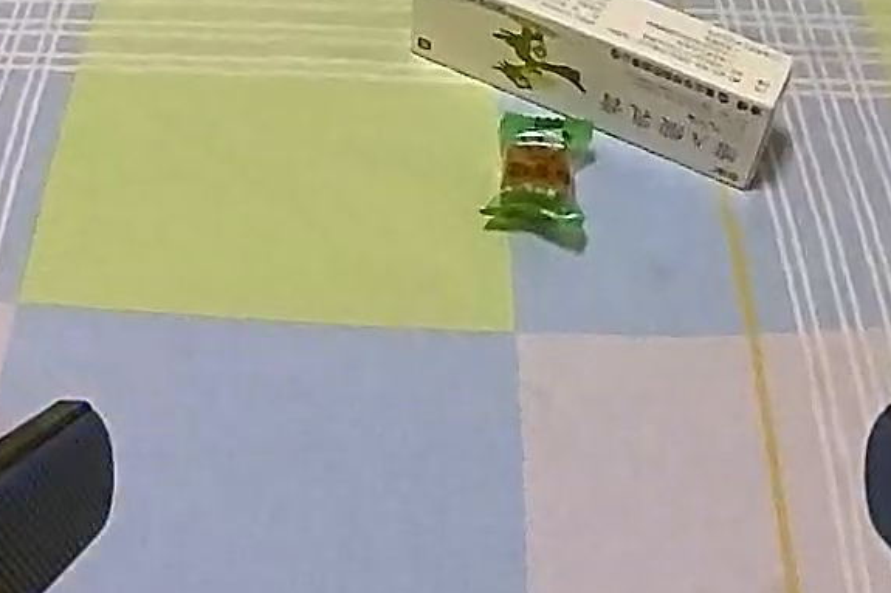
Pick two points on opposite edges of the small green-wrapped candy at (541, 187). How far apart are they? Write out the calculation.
True size ≈ 3.9 cm
Edges: (532, 233), (556, 113)
Size in pixels = √((556 − 532)² + (233 − 113)²) = 122 px
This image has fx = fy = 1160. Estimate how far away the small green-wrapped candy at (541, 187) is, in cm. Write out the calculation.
Depth = focal length × true size ÷ size in pixels = 1160 × 3.9 ÷ 122 = 37.1 cm
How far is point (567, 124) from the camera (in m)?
0.366
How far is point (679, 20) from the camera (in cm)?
36.6
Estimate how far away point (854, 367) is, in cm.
32.9
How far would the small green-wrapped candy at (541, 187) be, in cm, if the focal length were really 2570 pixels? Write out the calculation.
Depth = focal length × true size ÷ size in pixels = 2570 × 3.9 ÷ 122 = 82.2 cm
